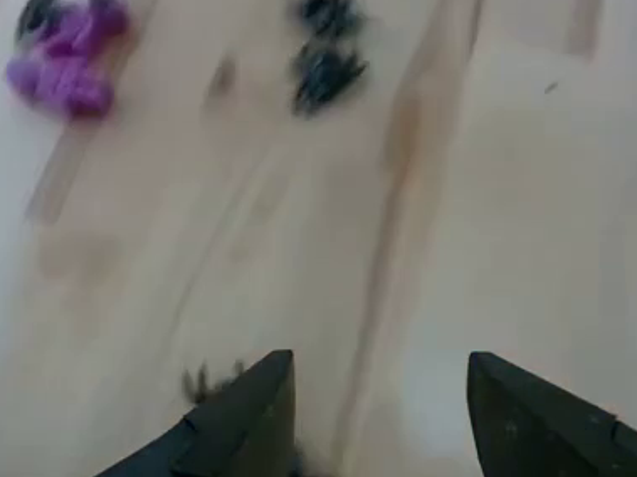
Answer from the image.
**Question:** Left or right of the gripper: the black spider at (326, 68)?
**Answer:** Left.

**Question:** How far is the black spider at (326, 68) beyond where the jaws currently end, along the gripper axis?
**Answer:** About 10.8 cm.

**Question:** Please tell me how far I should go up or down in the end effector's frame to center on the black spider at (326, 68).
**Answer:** Up 6.0 cm.

